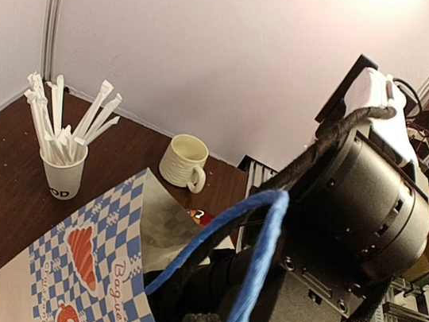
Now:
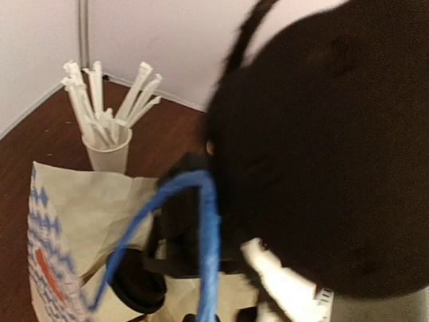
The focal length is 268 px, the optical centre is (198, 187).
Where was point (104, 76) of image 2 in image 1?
[65, 89]
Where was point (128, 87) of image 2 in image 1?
[88, 103]
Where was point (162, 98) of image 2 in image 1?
[120, 117]
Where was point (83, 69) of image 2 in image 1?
[46, 82]
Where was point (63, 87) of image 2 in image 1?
[24, 97]
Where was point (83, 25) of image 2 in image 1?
[51, 35]
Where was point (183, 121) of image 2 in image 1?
[139, 140]
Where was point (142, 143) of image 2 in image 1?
[97, 160]
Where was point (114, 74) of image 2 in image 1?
[76, 87]
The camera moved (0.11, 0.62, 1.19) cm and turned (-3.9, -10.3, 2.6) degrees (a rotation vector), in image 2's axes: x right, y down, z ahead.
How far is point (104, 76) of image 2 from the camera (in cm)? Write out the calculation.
In image 1: (65, 89)
Lens distortion: too large to triangulate
Estimated depth ≈ 80.4 cm
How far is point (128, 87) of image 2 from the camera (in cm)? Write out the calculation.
In image 1: (88, 103)
Lens distortion: too large to triangulate
Estimated depth ≈ 72.8 cm
